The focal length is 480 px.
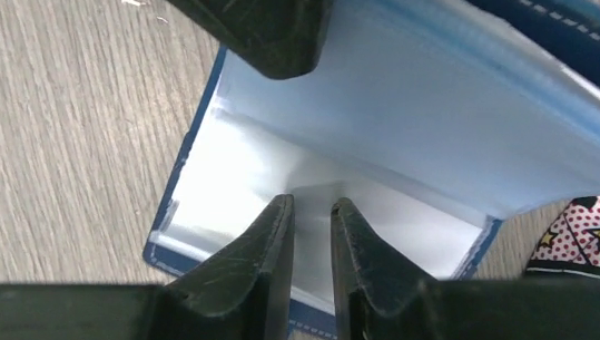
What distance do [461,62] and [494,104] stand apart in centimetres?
1.3

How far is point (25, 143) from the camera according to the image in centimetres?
17.3

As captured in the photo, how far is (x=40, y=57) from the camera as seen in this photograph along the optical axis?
0.17 meters

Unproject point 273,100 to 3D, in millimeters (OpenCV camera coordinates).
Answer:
(-7, -19, 129)

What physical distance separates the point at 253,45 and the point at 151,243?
3.68 inches

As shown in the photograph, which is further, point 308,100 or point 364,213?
point 364,213

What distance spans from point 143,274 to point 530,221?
0.15 metres

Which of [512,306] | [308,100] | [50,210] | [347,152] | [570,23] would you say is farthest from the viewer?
[50,210]

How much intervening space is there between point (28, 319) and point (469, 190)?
0.392 ft

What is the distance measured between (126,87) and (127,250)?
59 mm

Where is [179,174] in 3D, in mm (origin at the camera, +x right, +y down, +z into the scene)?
(-37, 1, 153)

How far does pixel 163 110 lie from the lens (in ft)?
0.57

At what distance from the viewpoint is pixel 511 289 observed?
34mm

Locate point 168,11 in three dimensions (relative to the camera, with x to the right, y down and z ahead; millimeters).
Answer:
(-46, -56, 168)

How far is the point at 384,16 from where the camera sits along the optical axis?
81mm

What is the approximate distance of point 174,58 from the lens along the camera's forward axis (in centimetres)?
17.1

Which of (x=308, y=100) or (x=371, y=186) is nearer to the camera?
(x=308, y=100)

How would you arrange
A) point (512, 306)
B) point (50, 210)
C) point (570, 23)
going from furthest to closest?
point (50, 210) → point (570, 23) → point (512, 306)

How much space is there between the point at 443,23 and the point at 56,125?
0.14 m

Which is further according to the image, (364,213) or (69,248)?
(69,248)

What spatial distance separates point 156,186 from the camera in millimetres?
178

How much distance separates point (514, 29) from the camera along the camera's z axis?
0.08 metres

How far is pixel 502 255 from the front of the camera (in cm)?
18.9
